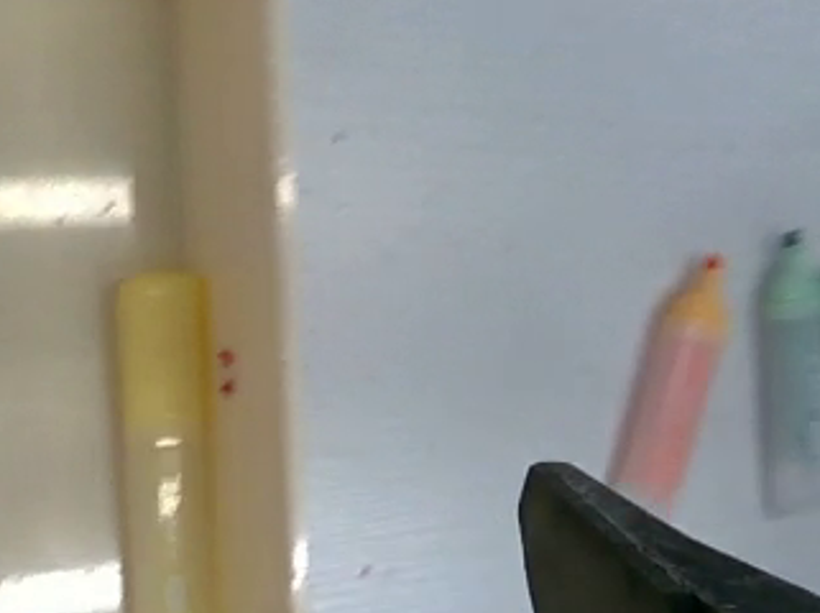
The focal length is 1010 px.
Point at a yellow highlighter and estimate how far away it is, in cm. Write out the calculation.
Pixel: (164, 302)
Opposite edges: (124, 479), (208, 475)
Span in the image = √((208 - 124)² + (479 - 475)²) = 84 px
Actual span ≈ 2.4 cm
Depth = focal length × actual span / span in the image = 1010 × 2.4 / 84 = 28.9 cm
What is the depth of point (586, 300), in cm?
34.4
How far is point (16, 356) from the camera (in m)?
0.280
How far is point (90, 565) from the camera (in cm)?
29.2
